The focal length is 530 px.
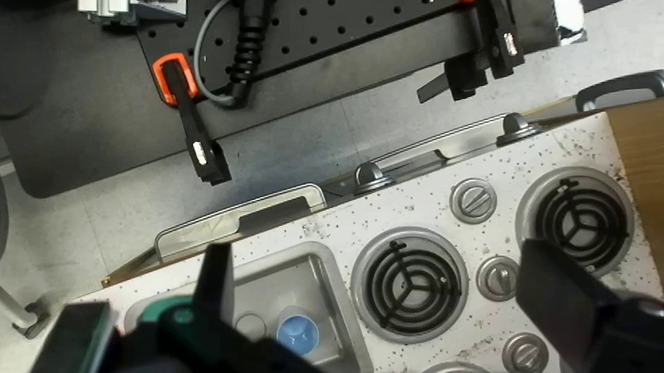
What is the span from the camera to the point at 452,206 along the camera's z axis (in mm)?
609

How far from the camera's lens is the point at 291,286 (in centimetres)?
67.7

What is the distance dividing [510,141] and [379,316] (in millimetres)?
255

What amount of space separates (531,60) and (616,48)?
19.5 cm

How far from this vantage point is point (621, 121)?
23.79 inches

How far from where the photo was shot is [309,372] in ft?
0.290

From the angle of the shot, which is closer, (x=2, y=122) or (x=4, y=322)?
(x=2, y=122)

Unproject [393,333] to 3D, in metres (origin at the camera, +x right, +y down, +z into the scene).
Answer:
(0.068, 0.165, 0.594)

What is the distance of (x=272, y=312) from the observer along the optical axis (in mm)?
674

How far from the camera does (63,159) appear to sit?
0.446 meters

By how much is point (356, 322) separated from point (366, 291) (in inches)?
1.56

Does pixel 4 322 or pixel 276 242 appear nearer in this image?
pixel 276 242

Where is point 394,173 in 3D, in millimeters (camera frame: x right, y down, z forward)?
(76, -16, 664)

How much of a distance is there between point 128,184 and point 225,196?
0.696ft

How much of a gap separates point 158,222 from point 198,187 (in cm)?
12.0

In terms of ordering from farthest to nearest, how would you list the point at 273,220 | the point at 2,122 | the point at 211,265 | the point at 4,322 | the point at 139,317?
the point at 4,322, the point at 273,220, the point at 139,317, the point at 2,122, the point at 211,265

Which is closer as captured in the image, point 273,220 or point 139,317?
point 139,317

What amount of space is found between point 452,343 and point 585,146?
0.881 feet

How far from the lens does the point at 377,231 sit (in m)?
0.603

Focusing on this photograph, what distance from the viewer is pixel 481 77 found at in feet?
1.599

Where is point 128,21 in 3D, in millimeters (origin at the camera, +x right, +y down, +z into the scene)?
(-166, -135, 422)

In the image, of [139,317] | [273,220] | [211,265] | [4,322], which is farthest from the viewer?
[4,322]

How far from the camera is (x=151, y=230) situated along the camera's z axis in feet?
3.763
